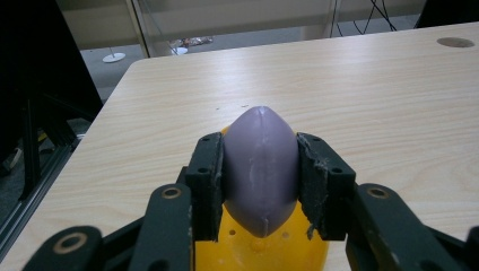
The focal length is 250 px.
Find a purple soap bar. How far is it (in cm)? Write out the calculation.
Pixel: (261, 155)
Edges: (261, 106), (261, 236)
Size in pixels = 236 - 106 = 130 px
Real size ≈ 4.7 cm
Distance from the camera = focal length * real size / size in pixels = 250 * 4.7 / 130 = 9.0 cm
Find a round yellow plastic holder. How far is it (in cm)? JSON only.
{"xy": [285, 251], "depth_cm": 13.2}
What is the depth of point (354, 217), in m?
0.068
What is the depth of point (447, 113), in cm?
25.9
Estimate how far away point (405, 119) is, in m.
0.256
